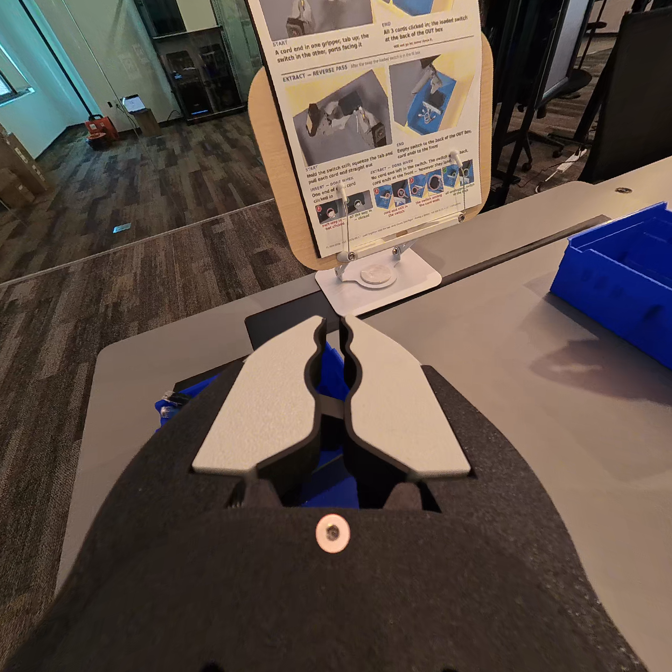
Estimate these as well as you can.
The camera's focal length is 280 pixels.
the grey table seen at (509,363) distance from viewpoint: 42cm
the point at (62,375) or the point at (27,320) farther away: the point at (27,320)
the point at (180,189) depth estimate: 314cm
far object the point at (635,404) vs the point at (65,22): the point at (65,22)
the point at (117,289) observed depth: 197cm
